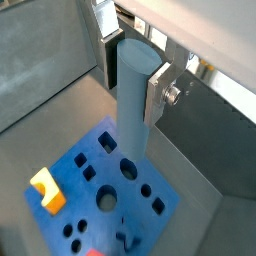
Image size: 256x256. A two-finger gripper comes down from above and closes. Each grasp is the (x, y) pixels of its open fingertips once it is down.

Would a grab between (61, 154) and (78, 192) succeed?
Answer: No

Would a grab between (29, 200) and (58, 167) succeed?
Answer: Yes

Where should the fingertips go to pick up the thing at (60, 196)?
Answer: [[35, 206], [67, 176]]

